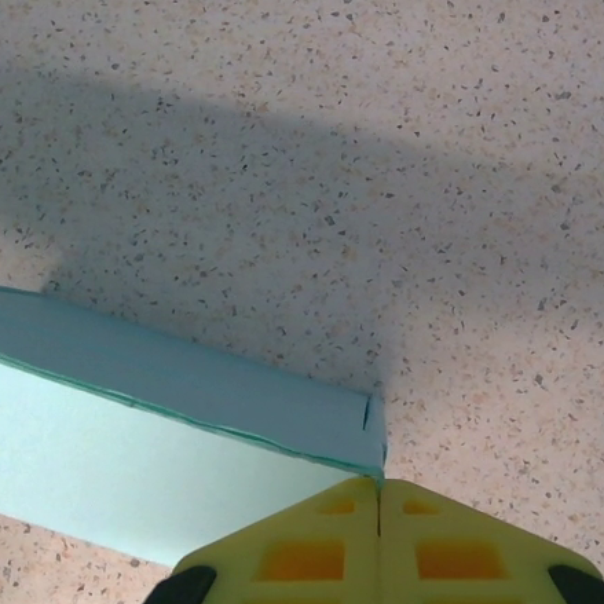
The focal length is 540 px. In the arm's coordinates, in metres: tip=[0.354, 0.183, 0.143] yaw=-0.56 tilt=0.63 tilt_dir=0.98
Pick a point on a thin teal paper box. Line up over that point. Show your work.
Thin teal paper box: at (124, 436)
Spot straight below the gripper: (372, 444)
Offset right in the picture ≈ -0.050 m
Offset up in the picture ≈ 0.011 m
Picture right, in the arm's axes = (cos(yaw), sin(yaw)) = (cos(-0.56), sin(-0.56)) = (0.847, -0.531)
Picture up, in the arm's axes = (-sin(yaw), cos(yaw)) = (0.531, 0.847)
Move = offset right * picture right + offset up * picture up = -0.050 * (0.847, -0.531) + 0.011 * (0.531, 0.847) = (-0.037, 0.036) m
Target = tip + move = (0.354, 0.183) + (-0.037, 0.036) = (0.317, 0.219) m
Distance to move = sqrt((-0.037)^2 + 0.036^2) = 0.052 m
Lined up before the move (within 0.02 m)? 0.052 >= 0.02, so no
